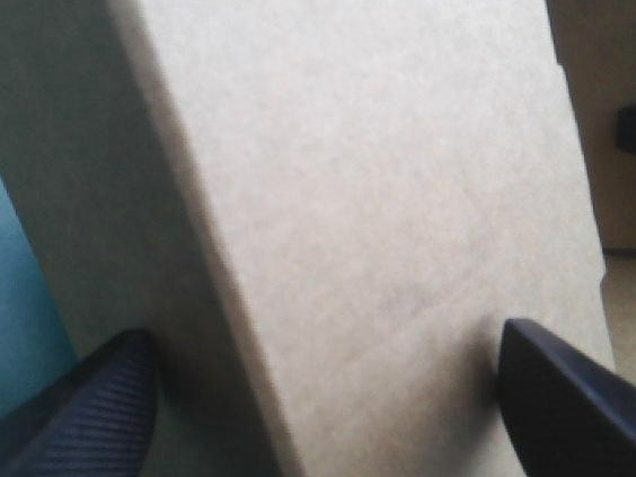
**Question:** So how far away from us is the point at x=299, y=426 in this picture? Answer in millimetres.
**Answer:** 92 millimetres.

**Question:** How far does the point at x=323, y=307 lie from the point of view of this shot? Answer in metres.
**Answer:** 0.097 metres.

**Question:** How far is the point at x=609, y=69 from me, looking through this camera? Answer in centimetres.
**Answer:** 26.9 centimetres.

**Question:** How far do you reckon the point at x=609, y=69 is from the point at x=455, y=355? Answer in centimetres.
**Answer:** 21.3 centimetres.

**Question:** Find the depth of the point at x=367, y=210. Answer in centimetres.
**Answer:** 10.6 centimetres.

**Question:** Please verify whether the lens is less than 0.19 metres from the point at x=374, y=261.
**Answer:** Yep.

